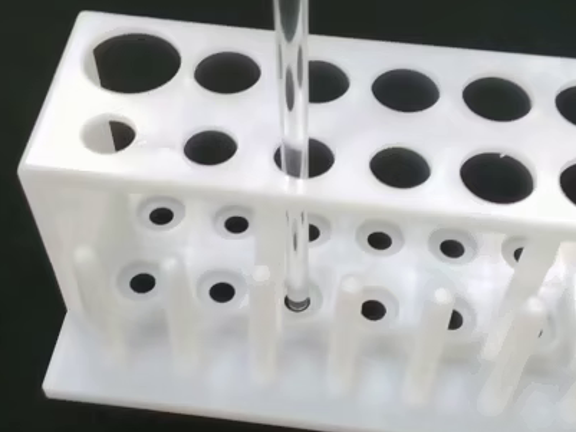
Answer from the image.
Q: Length of the straight line joining the rack near <400, 253> and the point at <236, 3> (millimetres)? Leave out the unit.
A: 167
Q: how far away is the point at <466, 208> from the point at <208, 226>
In millimetres, please. Leave out the unit.
A: 129
Q: Is the point at <208, 226> farther from the camera than the point at <236, 3>, or is it the other way around?
A: point at <236, 3>
Q: Determine the additional camera distance of the point at <496, 348> over the point at <466, 208>. In millimetres, please. Leave out the unit.
A: 51
Q: How far away does the rack near <400, 253> sit from the point where this was shot (millimetres)? Leave out the unit.
A: 340
Q: What is the direct line distance between the point at <496, 348> and the point at <519, 170> (millimetres)? Leave out the unit.
A: 66
